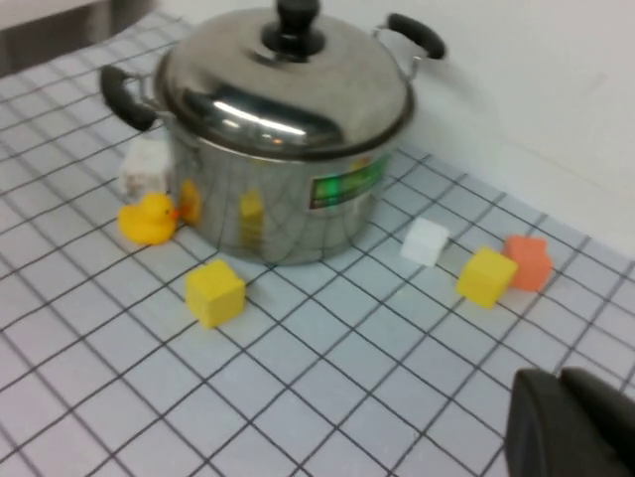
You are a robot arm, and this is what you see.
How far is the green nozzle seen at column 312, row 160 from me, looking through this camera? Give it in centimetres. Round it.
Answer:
This photo doesn't show any green nozzle.
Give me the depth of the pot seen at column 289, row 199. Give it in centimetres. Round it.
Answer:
49 cm
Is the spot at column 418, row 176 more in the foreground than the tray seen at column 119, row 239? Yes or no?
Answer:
I can't find the tray in this picture.
